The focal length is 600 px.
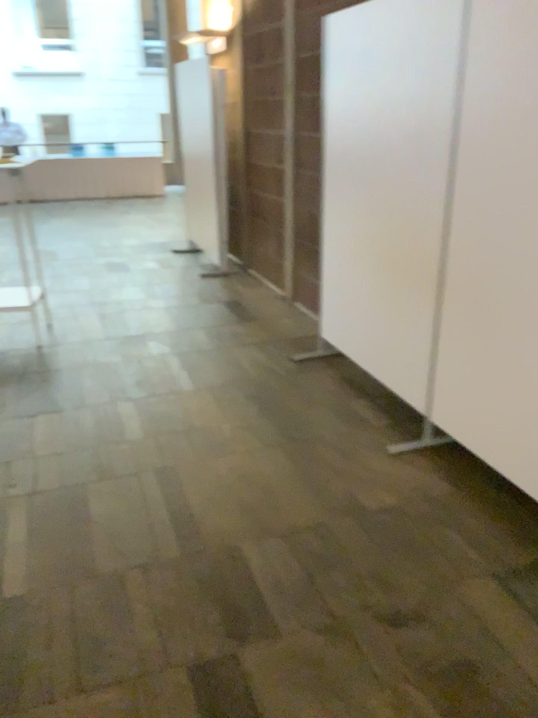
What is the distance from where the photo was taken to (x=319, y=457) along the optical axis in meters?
2.78

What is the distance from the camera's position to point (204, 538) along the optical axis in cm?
225

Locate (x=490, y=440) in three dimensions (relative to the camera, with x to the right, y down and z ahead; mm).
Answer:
(872, 330, 2391)

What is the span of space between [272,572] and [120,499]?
757 mm

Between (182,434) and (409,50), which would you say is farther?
(182,434)

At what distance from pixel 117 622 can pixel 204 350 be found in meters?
2.33

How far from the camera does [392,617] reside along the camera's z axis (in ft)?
6.21

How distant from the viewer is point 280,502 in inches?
97.0

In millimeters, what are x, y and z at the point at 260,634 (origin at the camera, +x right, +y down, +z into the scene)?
(-29, 841, 1835)

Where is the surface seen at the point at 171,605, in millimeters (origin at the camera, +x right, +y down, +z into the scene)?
(-320, 801, 1946)

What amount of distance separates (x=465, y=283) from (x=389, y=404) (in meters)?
0.98

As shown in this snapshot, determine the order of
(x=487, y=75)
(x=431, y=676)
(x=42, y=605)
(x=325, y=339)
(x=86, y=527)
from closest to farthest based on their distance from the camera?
(x=431, y=676), (x=42, y=605), (x=487, y=75), (x=86, y=527), (x=325, y=339)

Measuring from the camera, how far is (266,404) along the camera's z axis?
3299mm

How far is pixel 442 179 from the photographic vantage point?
2459 mm

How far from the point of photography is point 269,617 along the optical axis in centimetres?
190

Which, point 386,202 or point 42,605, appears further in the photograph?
point 386,202

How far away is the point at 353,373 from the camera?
142 inches

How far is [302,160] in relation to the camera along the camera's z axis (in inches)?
174

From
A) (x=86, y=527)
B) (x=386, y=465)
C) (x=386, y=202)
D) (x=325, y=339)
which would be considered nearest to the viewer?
(x=86, y=527)

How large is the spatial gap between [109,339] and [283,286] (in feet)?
4.94

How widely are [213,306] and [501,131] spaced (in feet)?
10.3

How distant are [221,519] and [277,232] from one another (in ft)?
10.2

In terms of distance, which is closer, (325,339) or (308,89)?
(325,339)
